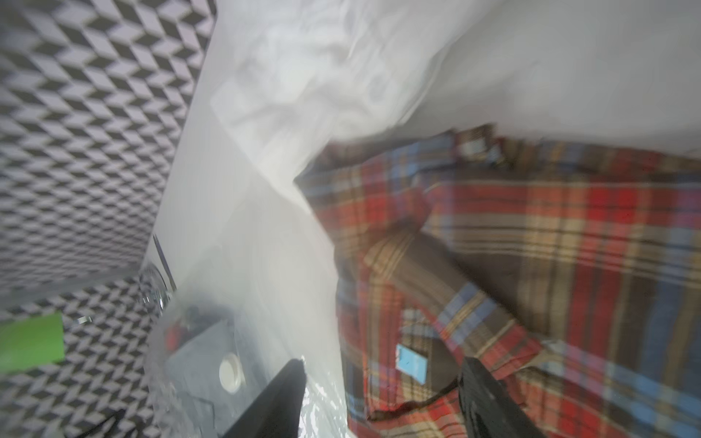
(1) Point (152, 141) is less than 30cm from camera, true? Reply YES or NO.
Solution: NO
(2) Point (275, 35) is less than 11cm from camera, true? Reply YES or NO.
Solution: NO
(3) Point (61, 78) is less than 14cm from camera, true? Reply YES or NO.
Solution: NO
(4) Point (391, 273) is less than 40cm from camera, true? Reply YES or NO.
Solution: YES
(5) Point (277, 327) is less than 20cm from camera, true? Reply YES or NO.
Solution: NO
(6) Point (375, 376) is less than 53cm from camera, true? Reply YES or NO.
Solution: YES
